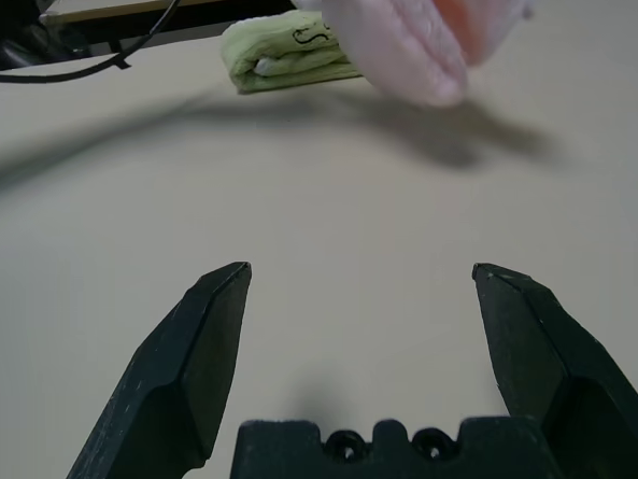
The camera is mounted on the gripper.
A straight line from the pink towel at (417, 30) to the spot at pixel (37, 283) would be 25 cm long.
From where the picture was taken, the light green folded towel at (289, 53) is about 42 cm away.
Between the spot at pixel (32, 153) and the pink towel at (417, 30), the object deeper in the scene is the spot at pixel (32, 153).
